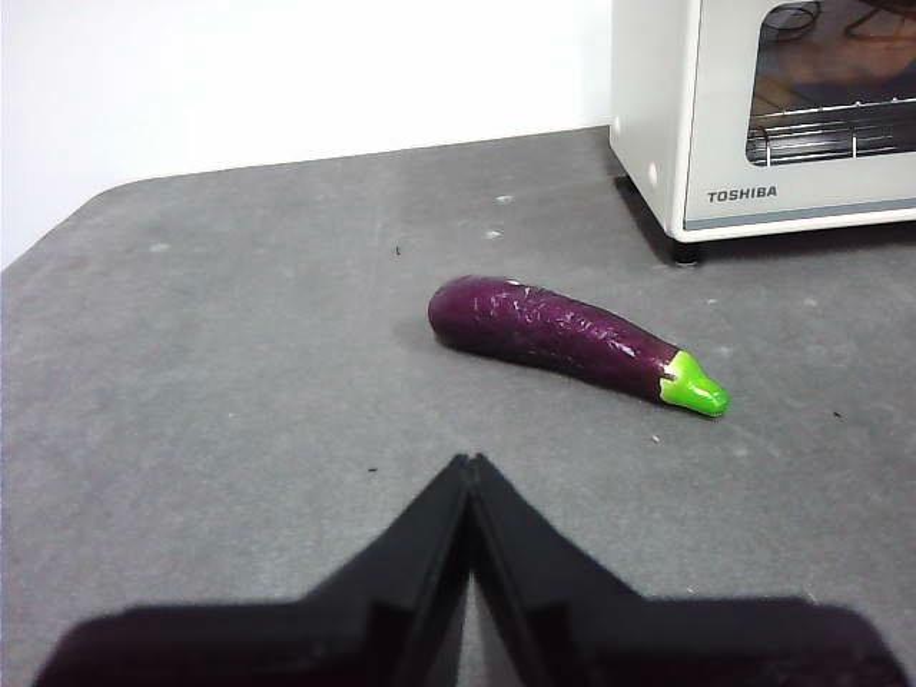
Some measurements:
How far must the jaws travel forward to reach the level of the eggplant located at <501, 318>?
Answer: Roughly 228 millimetres.
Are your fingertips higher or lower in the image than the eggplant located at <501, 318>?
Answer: Lower.
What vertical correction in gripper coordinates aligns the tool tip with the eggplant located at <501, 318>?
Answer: 38 millimetres down.
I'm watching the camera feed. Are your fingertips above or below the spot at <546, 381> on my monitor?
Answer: Below.
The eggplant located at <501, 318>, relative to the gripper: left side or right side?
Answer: Right.
